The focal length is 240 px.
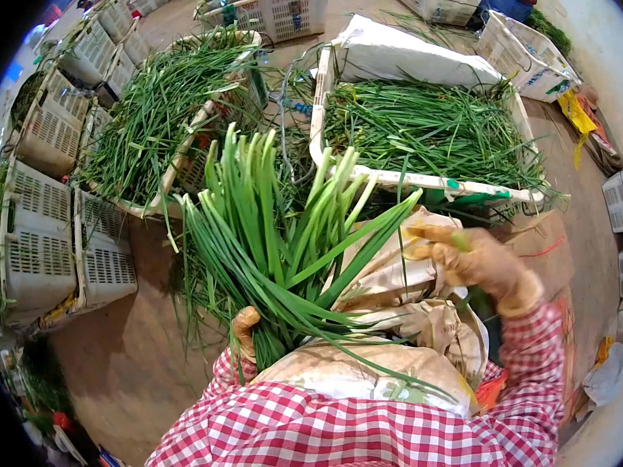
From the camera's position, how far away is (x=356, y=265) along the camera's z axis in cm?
25.7

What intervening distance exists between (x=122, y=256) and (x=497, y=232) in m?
1.462

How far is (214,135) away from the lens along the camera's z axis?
2.057ft

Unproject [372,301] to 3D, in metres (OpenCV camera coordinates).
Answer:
(0.108, 0.122, 0.407)

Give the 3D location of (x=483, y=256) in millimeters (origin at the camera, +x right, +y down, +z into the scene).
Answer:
(176, 23, 198)

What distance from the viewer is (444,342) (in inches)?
12.74

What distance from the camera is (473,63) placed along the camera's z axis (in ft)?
1.620

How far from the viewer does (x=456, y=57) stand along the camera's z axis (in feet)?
1.635

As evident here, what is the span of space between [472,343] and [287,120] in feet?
3.182

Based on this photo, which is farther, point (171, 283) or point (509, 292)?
point (171, 283)

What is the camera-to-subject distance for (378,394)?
186mm

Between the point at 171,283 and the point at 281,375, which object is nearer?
the point at 281,375

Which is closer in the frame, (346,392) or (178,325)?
(346,392)

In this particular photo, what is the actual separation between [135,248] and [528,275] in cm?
124.0

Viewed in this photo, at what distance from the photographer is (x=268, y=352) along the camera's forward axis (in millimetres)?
289

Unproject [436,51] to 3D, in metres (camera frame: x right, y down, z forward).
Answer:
(0.368, -0.570, 0.500)

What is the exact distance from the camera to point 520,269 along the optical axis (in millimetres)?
178

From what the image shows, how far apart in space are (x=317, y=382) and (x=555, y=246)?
78.9 centimetres

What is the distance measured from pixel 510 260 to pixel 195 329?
970 mm

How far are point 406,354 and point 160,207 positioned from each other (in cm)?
60.8

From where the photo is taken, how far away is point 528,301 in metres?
0.172
